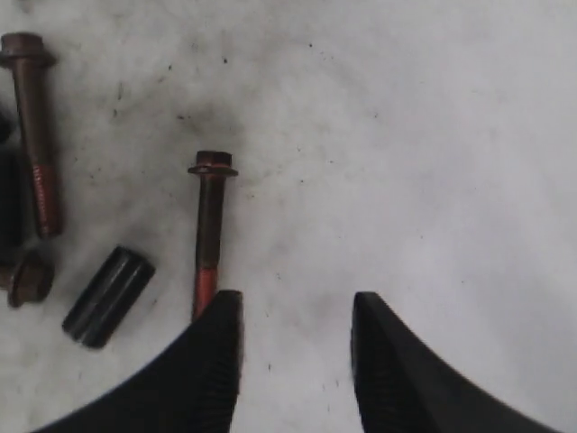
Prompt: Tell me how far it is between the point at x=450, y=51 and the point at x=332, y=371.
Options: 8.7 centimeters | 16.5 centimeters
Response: 16.5 centimeters

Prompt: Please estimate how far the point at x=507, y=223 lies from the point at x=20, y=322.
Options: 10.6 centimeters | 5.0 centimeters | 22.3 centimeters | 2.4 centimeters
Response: 22.3 centimeters

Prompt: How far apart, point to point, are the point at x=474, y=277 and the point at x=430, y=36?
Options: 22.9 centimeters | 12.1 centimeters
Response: 12.1 centimeters

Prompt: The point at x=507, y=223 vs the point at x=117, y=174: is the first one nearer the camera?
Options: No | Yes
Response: No

